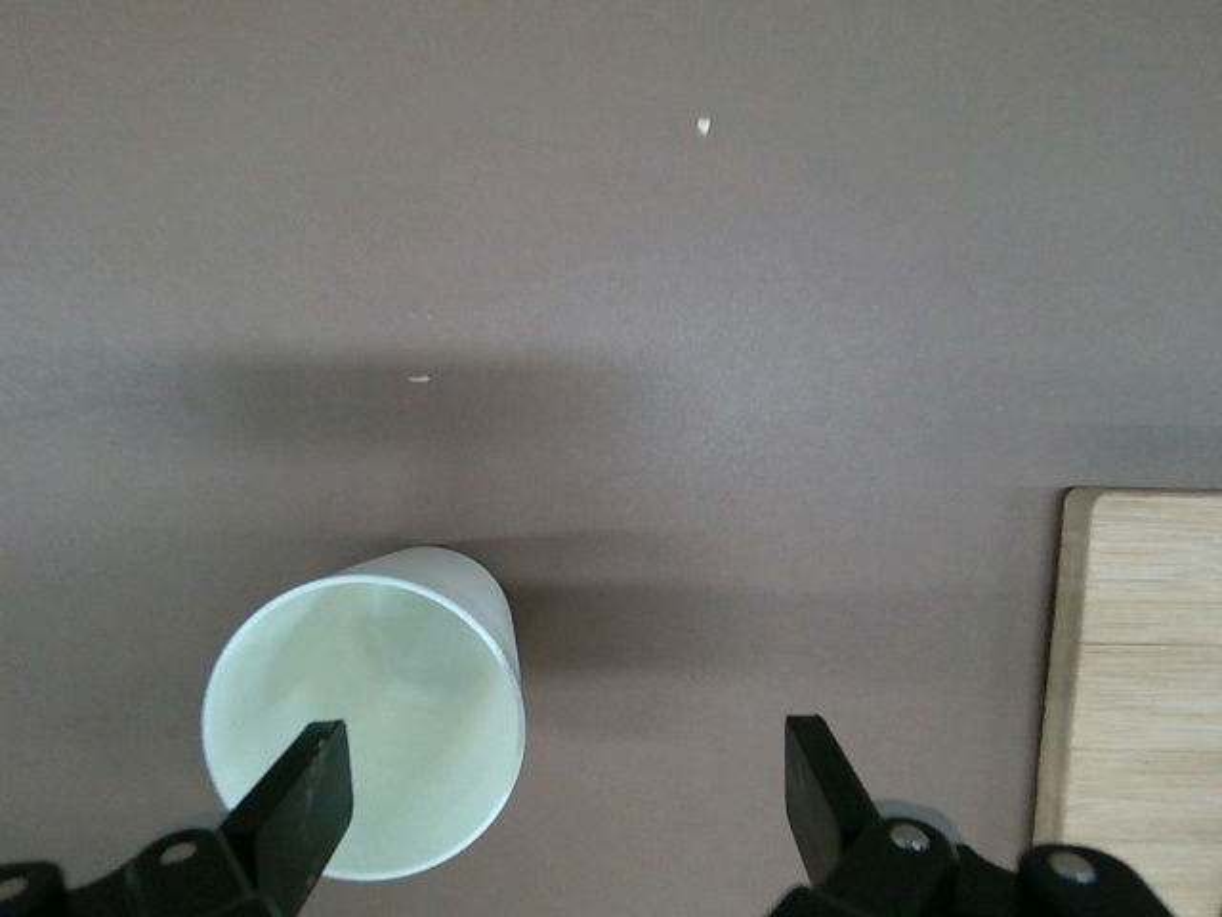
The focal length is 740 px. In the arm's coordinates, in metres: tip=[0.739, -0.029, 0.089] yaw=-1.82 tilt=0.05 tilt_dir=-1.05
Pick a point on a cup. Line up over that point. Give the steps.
Cup: at (396, 648)
Spot straight below the gripper: (571, 614)
Offset right in the picture ≈ -0.059 m
Offset up in the picture ≈ -0.010 m
Picture right, in the arm's axes = (cos(yaw), sin(yaw)) = (cos(-1.82), sin(-1.82)) = (-0.247, -0.969)
Picture up, in the arm's axes = (-sin(yaw), cos(yaw)) = (0.969, -0.247)
Move = offset right · picture right + offset up · picture up = -0.059 · (-0.247, -0.969) + (-0.010) · (0.969, -0.247) = (0.005, 0.060) m
Goal = tip + move = (0.739, -0.029) + (0.005, 0.060) = (0.744, 0.031) m
Distance to move = √(0.005² + 0.060²) = 0.060 m
Already lined up (within 0.02 m)? 0.060 ≥ 0.02, so no
